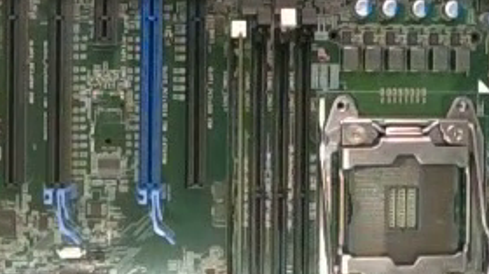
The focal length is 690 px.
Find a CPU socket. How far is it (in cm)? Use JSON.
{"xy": [404, 232], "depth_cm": 32.2}
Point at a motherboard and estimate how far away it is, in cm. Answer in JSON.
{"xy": [180, 107], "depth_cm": 32.1}
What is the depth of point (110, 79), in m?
0.320
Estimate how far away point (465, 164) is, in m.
0.319
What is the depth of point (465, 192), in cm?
32.1
